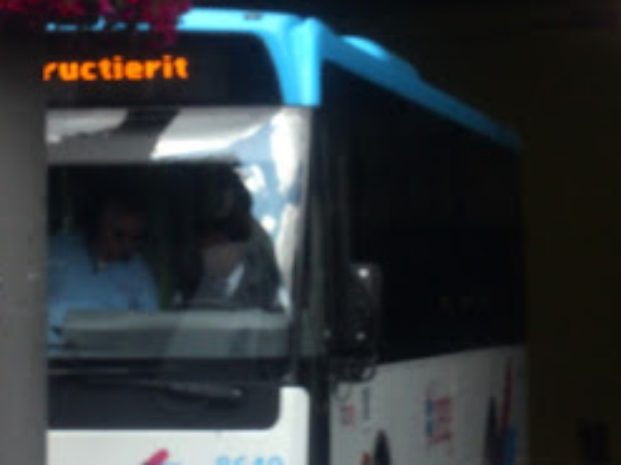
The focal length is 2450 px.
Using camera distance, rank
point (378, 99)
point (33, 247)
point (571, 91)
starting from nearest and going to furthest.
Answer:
point (33, 247), point (378, 99), point (571, 91)

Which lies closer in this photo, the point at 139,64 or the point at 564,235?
the point at 139,64

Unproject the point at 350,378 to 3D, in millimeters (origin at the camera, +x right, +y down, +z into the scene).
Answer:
(186, 674, 11349)

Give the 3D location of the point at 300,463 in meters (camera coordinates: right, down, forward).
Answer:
(-0.04, 1.00, 10.58)

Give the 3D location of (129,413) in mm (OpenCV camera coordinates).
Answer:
(-786, 786, 10629)

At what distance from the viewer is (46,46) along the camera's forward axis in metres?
10.1

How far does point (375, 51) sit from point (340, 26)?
1712cm

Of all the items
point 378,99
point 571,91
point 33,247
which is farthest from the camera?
point 571,91

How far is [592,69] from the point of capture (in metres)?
28.3

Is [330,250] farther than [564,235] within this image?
No

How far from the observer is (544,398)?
2914 centimetres

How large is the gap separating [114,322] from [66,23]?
59.6 inches

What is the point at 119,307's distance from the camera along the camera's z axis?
1074cm

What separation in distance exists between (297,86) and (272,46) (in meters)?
0.22

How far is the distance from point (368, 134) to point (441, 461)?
325cm

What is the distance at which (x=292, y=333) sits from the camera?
1064 centimetres

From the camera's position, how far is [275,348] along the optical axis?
1062 cm

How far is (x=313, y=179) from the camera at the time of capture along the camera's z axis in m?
10.9

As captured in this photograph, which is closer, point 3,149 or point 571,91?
point 3,149

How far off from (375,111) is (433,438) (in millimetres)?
2753

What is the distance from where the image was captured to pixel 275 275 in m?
10.7

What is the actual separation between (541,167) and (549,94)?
87 centimetres

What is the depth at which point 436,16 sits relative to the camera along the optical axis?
29314 millimetres
